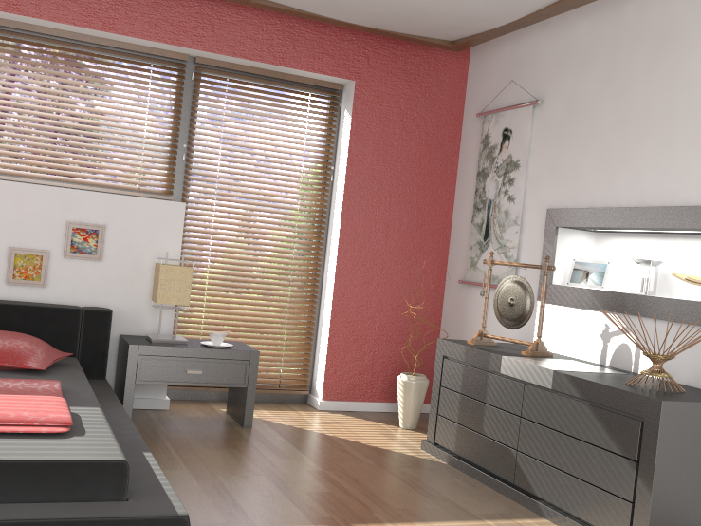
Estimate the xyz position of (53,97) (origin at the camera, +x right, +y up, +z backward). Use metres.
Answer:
(-1.69, 0.94, -4.85)

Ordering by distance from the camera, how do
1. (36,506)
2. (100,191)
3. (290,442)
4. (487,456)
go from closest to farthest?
(36,506) < (487,456) < (290,442) < (100,191)

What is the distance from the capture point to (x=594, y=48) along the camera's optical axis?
440cm

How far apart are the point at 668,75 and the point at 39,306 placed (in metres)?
3.33

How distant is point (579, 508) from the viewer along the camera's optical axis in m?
3.30

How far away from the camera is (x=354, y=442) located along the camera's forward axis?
451 centimetres

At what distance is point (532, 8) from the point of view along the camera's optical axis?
4341mm

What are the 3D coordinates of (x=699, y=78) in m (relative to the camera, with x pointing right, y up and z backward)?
(1.54, 0.81, -3.68)

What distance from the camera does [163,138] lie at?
5.10 metres

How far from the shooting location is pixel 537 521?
11.2 ft

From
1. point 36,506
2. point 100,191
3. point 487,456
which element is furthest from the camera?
point 100,191

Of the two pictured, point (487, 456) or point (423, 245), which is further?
point (423, 245)

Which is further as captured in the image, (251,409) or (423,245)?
(423,245)

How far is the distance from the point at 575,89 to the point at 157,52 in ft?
7.98

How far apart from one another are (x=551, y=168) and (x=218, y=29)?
2108mm

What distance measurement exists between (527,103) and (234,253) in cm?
199

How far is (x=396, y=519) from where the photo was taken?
325 cm

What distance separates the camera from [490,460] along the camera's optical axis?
392 cm

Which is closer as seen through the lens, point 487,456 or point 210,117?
point 487,456

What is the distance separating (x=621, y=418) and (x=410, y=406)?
6.56 feet

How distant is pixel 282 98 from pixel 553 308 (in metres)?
2.20

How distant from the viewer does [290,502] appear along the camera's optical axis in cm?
333

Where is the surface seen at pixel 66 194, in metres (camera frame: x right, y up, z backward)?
(-1.55, 0.38, -4.64)
